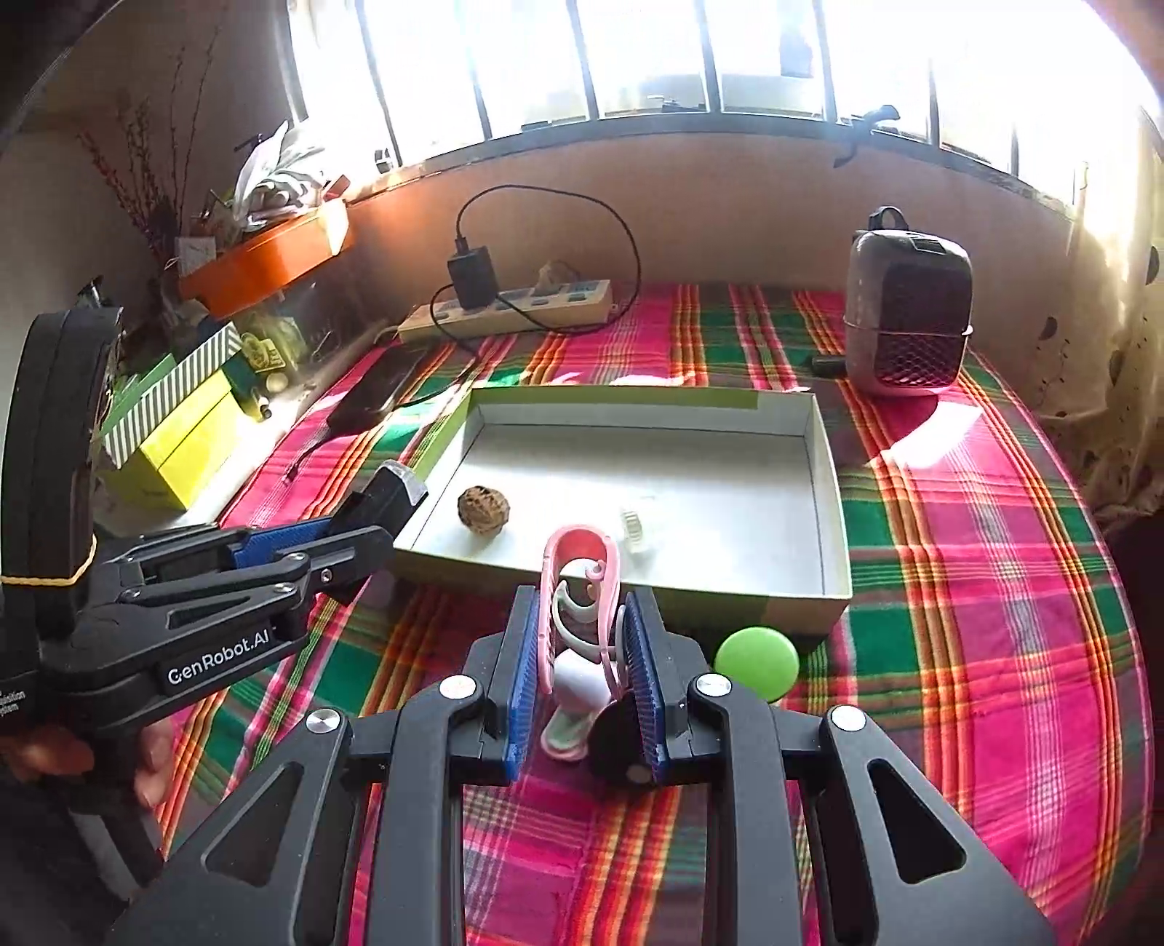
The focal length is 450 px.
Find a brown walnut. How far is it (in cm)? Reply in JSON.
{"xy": [482, 511], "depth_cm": 24.2}
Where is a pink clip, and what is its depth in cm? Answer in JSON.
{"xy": [580, 583], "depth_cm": 12.2}
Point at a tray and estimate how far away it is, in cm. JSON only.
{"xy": [830, 495], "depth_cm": 20.7}
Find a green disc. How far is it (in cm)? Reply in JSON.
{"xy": [757, 663], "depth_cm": 15.3}
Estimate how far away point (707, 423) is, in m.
0.29
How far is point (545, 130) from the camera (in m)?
0.41
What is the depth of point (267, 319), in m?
0.46
